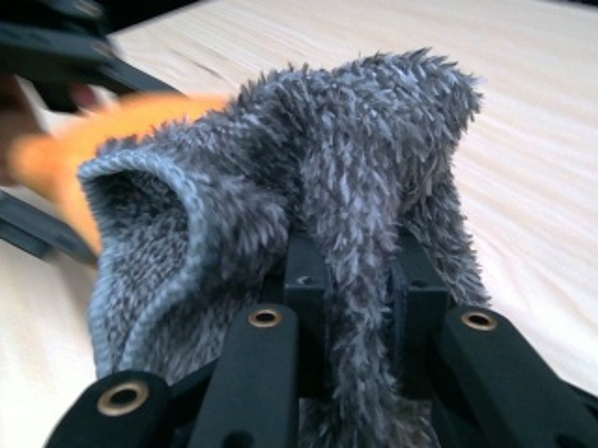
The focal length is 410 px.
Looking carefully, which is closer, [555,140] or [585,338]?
[585,338]

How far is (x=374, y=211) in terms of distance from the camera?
0.264ft

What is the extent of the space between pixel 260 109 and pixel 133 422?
0.211 feet

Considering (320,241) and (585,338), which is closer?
(320,241)

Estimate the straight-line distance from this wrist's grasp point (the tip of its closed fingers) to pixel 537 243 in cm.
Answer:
15.6

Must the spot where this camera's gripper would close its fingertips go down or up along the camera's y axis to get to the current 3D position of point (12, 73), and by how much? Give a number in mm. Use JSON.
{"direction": "up", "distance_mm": 68}

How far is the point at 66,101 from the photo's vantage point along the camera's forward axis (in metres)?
0.192

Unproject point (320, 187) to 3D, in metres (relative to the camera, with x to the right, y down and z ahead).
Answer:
(0.005, -0.008, 0.085)

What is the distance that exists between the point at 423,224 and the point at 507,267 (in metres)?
0.138

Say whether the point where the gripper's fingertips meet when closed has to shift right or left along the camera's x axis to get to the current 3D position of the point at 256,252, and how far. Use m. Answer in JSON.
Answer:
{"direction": "left", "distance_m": 0.020}

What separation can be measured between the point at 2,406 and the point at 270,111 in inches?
7.70

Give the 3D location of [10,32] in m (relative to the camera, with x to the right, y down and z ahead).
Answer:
(-0.111, -0.074, 0.157)

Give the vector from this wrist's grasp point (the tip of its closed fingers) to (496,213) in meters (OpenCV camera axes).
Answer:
(0.104, -0.012, 0.121)

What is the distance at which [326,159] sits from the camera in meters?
0.084

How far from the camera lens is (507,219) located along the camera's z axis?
0.230 m

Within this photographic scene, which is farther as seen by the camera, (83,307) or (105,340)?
(83,307)

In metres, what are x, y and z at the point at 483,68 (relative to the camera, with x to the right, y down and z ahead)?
(0.161, -0.136, 0.349)

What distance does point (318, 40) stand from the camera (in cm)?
42.4

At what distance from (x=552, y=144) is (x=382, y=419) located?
266 millimetres

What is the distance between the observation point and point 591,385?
0.538 feet

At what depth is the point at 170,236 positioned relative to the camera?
9.2 centimetres

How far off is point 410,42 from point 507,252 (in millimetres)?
269

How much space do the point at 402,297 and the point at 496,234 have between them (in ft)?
0.573

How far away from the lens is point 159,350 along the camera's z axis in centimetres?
9.0

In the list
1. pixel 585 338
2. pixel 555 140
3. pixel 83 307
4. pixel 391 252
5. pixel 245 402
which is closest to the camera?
pixel 245 402

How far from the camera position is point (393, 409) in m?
0.074

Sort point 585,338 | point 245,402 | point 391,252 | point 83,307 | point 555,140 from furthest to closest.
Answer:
point 555,140 → point 83,307 → point 585,338 → point 391,252 → point 245,402
